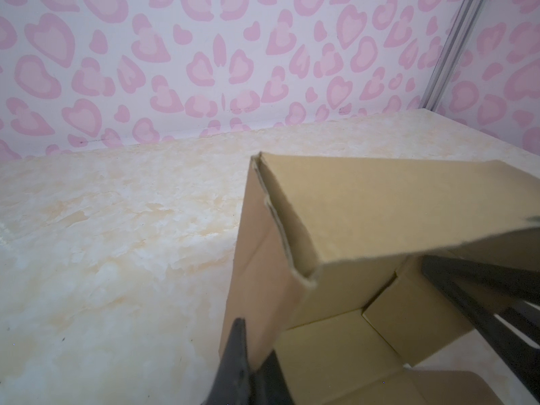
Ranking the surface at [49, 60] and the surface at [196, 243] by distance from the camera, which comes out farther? the surface at [49, 60]
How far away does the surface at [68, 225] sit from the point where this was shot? roughly 29.6 cm
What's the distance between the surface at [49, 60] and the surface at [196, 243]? roughly 44.5 cm
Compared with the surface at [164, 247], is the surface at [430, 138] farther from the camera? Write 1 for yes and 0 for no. 1
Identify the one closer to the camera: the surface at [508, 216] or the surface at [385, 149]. the surface at [508, 216]
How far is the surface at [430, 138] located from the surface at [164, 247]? roughly 59.2 cm
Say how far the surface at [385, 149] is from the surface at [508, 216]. roughly 44.2 cm
